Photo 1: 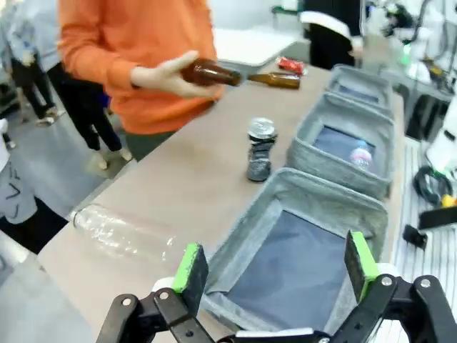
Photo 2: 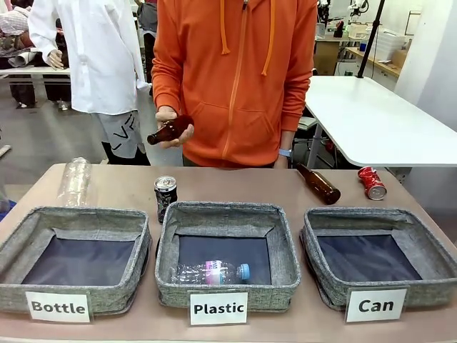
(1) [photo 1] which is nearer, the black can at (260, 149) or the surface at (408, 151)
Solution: Pretty sure it's the black can at (260, 149).
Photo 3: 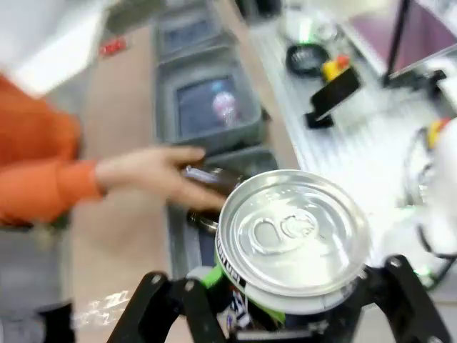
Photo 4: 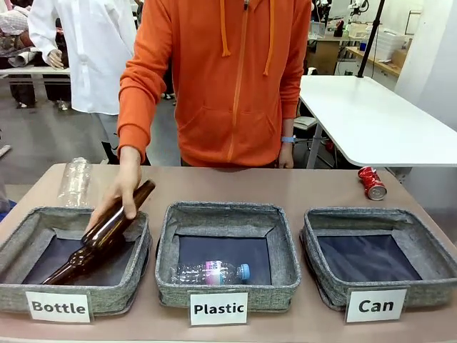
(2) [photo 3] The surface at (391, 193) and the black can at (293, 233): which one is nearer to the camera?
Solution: The nearer one is the black can at (293, 233).
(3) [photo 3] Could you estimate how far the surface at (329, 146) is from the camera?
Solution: 67.7 cm.
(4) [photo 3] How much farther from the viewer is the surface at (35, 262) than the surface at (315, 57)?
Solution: About 84.8 cm.
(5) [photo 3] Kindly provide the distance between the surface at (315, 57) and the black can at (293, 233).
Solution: Around 85.1 cm.
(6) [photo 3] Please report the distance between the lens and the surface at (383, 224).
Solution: 53.3 cm.
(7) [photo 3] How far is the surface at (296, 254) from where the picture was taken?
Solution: Approximately 10.0 cm.
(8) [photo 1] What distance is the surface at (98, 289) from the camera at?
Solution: I'd estimate 37.7 cm.
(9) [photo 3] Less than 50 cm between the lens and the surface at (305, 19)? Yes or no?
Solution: No
